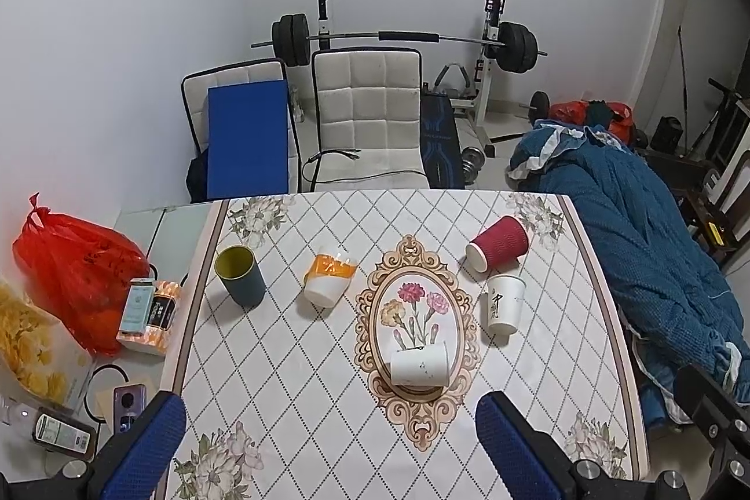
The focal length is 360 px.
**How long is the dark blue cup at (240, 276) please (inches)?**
close to 4.8 in

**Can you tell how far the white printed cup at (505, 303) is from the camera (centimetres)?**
The white printed cup at (505, 303) sits about 56.0 cm away.

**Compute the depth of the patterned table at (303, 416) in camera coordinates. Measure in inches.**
Depth: 21.6 in.

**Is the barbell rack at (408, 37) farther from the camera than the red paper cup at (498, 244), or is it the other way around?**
The barbell rack is the more distant one.

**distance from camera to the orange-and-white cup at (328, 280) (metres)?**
Depth: 0.608 m.

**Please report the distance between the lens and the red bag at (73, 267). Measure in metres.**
0.549 m from the camera.

